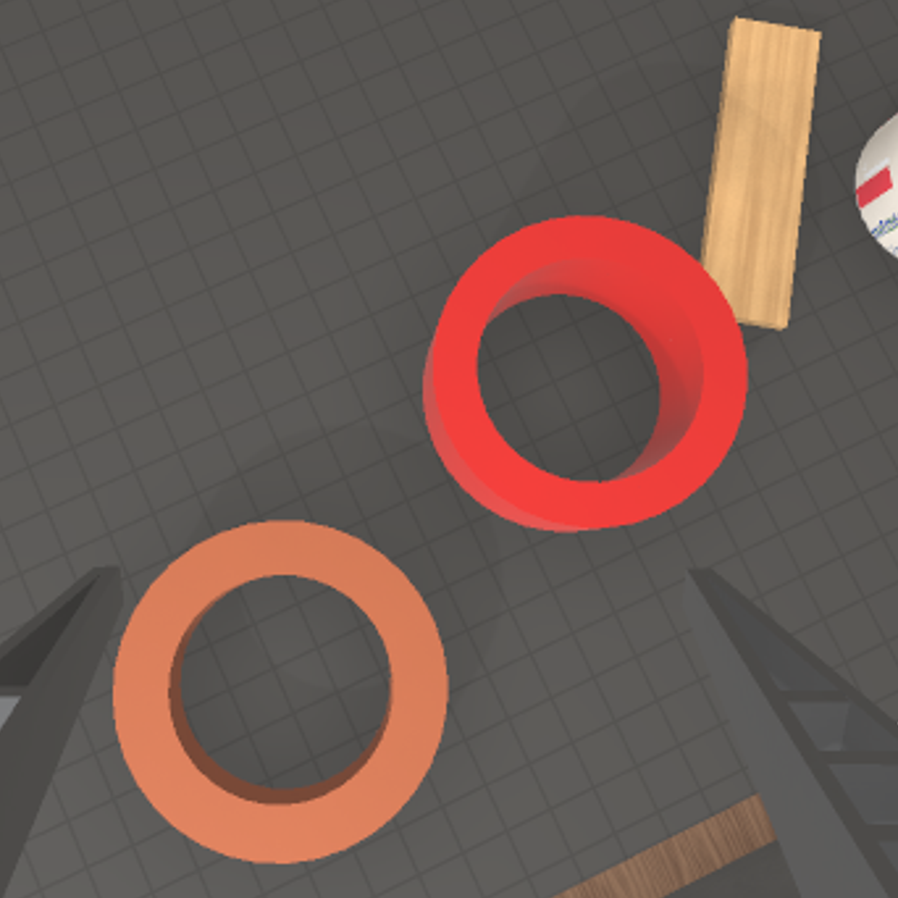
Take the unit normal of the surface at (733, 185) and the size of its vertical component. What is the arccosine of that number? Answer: 0°.
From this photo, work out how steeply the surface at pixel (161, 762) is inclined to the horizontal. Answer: 0°.
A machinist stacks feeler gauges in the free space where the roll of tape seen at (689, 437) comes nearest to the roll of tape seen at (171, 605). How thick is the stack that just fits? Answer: 4 cm.
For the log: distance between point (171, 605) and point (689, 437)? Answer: 18 cm.
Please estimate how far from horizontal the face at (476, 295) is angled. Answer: 1°.
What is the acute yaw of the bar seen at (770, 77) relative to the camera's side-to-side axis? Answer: 81°.
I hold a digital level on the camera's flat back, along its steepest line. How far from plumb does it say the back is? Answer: 82°.
